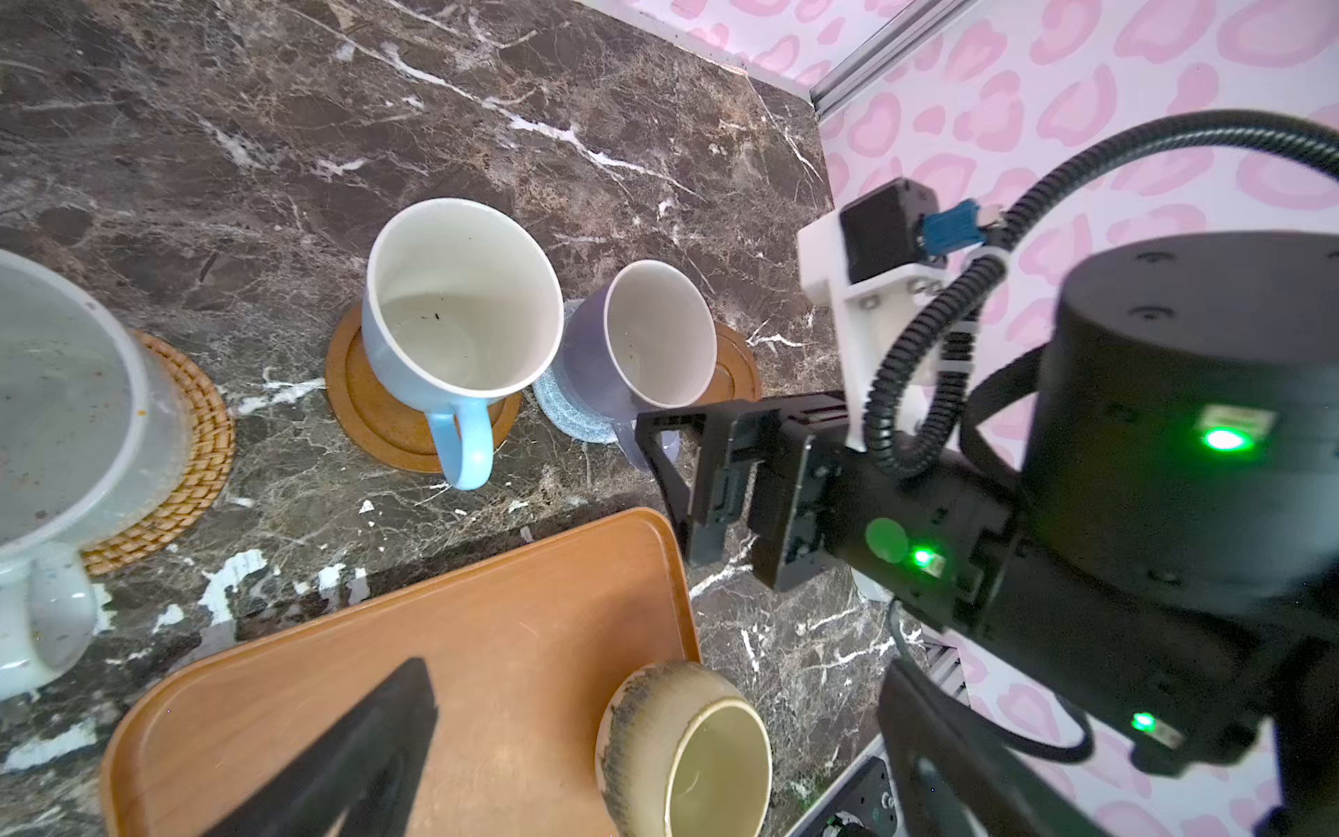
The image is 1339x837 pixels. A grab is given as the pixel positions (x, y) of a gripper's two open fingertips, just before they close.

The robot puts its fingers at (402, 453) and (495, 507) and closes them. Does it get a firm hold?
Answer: No

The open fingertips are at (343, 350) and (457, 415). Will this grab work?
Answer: No

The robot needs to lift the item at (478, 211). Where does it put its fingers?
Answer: [[347, 286], [532, 389]]

